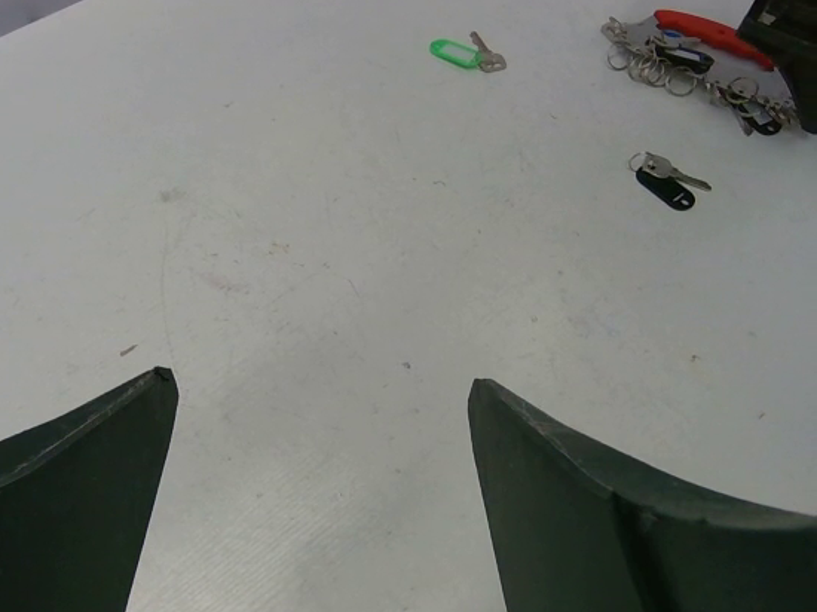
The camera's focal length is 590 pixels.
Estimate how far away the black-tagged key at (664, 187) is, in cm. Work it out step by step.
Actual size ≈ 4.8 cm
Endpoints: (639, 169), (693, 207)
Size in the image = √((693 − 639)² + (207 − 169)²) = 66 px
Distance from the camera = focal length × actual size ÷ size in the image = 590 × 4.8 ÷ 66 = 42.9 cm
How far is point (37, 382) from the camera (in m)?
0.38
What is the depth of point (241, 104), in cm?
48.9
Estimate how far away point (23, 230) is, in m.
0.43
